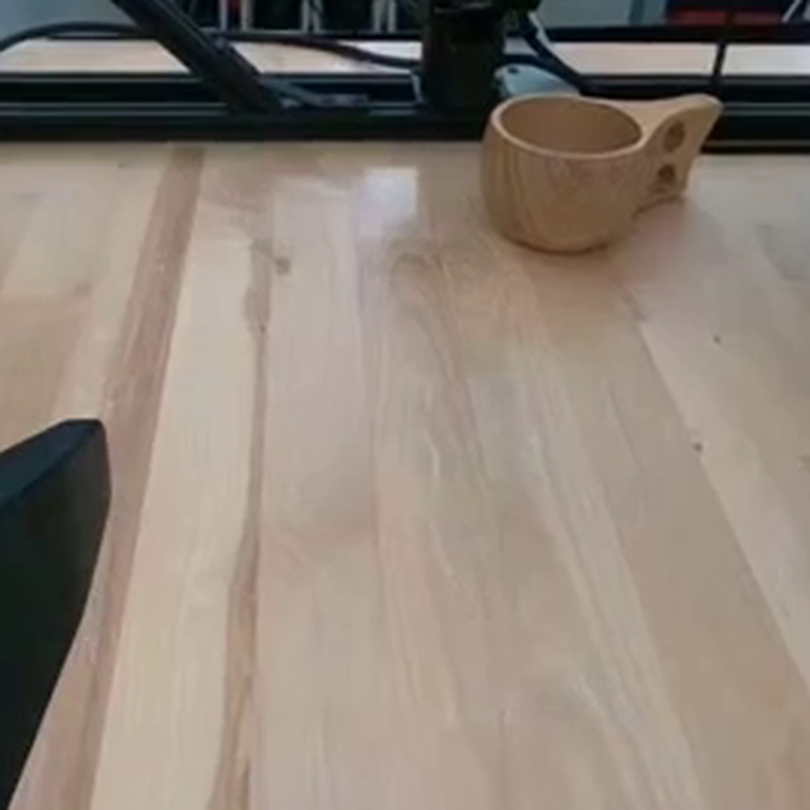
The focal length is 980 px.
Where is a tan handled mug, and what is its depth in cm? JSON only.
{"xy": [580, 171], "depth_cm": 51.9}
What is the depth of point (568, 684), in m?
0.331
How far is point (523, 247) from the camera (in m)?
0.560
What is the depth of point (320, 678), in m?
0.331
